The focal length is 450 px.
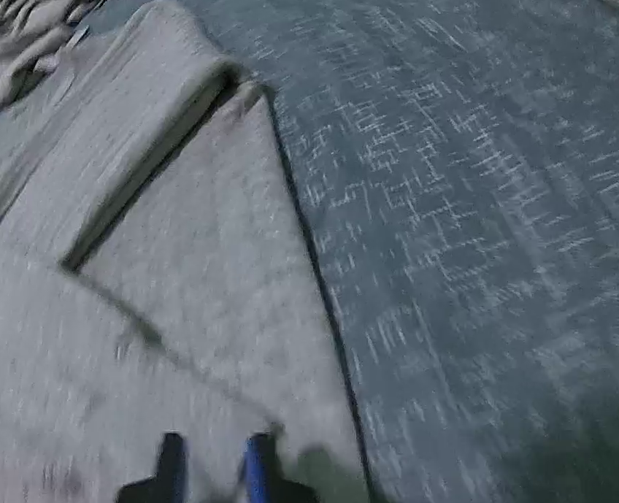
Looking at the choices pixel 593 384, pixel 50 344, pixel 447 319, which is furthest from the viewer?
pixel 50 344

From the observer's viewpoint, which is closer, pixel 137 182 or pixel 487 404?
pixel 487 404

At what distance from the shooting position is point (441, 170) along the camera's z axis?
190 mm

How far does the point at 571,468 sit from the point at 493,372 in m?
0.04

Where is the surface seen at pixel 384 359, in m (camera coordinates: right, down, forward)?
(0.026, 0.036, 0.151)

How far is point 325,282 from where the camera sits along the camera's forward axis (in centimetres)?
17.7

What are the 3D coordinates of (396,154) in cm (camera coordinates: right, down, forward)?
(4.1, -4.6, 20.4)

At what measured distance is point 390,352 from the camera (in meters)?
0.15

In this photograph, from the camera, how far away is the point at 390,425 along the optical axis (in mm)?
136

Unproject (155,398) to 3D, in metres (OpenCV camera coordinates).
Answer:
(-0.060, 0.057, 0.161)

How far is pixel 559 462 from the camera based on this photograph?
112 mm

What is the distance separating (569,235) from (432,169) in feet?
0.22

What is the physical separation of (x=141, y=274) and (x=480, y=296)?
155mm

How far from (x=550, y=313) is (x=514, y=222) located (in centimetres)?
4.0

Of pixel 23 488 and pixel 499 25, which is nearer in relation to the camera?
pixel 23 488

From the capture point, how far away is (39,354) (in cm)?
18.9

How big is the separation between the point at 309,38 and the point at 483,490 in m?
0.28

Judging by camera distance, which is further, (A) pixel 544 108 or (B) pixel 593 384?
(A) pixel 544 108

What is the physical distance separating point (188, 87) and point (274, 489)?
0.23m

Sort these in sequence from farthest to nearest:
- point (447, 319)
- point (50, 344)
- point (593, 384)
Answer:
point (50, 344) > point (447, 319) > point (593, 384)

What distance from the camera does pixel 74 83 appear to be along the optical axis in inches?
14.80

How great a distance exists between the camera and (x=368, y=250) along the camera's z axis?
179 mm

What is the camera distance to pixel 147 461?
14.6 cm
